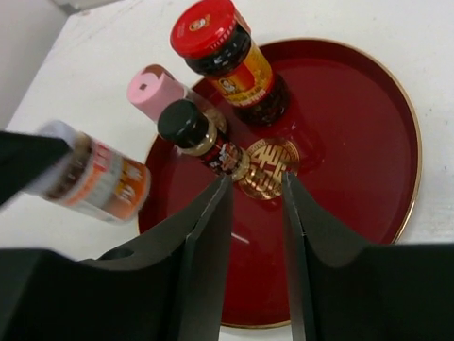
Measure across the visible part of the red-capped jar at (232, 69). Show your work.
Real size ≈ 14.0 cm
Edges: (191, 7), (268, 124)
Size in the image = √((268 - 191)² + (124 - 7)²) = 140 px
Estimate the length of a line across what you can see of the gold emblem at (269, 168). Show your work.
Real size ≈ 6.6 cm
Edges: (262, 199), (278, 138)
Size in the image = √((278 - 262)² + (199 - 138)²) = 63 px
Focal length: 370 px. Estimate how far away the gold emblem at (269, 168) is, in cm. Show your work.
Distance = focal length × real size / size in the image = 370 × 6.6 / 63 = 38.8 cm
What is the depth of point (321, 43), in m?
0.409
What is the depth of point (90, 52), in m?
0.670
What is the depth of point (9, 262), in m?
0.033
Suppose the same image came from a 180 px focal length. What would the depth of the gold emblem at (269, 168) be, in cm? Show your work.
Distance = focal length × real size / size in the image = 180 × 6.6 / 63 = 18.9 cm
